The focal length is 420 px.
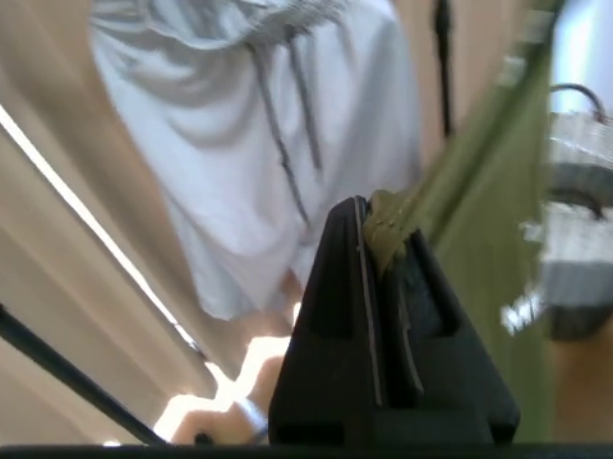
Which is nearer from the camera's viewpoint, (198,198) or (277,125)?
(277,125)

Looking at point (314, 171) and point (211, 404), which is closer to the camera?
point (314, 171)

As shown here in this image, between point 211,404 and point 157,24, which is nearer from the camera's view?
point 157,24

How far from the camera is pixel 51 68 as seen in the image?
602 mm

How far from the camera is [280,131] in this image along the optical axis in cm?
44.7

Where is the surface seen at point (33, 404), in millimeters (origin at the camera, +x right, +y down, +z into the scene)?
(-545, 352, 863)

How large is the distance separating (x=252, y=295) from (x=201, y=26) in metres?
0.451

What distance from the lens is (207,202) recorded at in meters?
0.583

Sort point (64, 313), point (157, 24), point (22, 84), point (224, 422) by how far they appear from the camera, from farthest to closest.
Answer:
point (224, 422)
point (64, 313)
point (22, 84)
point (157, 24)

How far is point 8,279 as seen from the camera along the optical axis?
2.344 ft

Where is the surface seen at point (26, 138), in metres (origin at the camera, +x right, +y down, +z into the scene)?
(-0.394, -0.129, 0.608)

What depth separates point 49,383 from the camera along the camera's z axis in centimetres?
84.1

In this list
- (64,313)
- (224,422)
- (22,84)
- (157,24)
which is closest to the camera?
(157,24)

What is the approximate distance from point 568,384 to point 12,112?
3.798ft

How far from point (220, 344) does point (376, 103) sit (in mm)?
805

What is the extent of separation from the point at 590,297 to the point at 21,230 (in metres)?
1.070

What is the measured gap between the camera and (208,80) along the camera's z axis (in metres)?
0.446

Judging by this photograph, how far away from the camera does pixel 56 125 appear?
0.622m

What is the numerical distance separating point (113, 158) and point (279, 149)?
366 mm

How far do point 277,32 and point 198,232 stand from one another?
353 mm

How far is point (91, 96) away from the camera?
648 mm

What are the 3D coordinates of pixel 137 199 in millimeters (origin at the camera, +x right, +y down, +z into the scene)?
(-296, -54, 748)

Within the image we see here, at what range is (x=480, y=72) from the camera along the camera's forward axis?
109.2 cm
